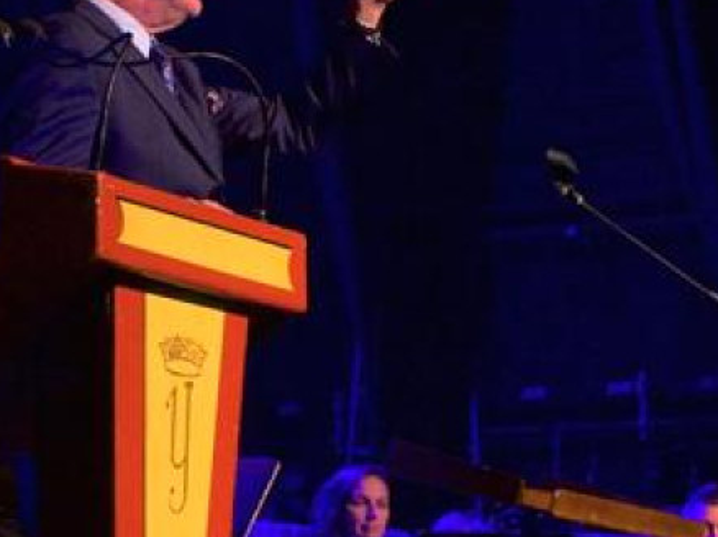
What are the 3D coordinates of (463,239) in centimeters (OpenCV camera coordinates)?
(41, -11, 1522)

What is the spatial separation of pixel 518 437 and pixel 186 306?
11.6 meters

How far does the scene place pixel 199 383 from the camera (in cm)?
431

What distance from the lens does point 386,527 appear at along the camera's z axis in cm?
1317

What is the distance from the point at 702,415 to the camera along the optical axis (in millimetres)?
15669

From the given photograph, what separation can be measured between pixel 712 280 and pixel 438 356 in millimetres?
1239

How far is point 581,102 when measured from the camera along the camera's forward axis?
693 inches

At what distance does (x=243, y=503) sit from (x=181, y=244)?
1.89 metres

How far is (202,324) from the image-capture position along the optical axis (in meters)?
4.35

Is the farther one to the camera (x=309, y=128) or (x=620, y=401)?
(x=620, y=401)

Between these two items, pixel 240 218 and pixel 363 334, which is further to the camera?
pixel 363 334

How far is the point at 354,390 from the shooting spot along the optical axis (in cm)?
1495

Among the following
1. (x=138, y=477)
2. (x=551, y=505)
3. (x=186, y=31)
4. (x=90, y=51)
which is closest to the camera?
(x=138, y=477)

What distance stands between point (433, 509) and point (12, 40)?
9877 mm

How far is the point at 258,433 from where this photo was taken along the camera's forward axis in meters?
14.8

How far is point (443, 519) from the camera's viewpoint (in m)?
13.6

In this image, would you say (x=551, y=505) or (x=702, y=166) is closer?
(x=551, y=505)

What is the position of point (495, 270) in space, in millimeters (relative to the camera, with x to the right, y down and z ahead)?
(598, 11, 16932)

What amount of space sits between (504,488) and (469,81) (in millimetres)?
5108

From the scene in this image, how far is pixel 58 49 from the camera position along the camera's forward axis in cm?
527

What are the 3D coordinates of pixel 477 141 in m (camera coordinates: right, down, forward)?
(0.47, -0.50, 15.20)

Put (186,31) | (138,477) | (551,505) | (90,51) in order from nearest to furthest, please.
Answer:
(138,477), (90,51), (551,505), (186,31)

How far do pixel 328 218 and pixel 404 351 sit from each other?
592mm
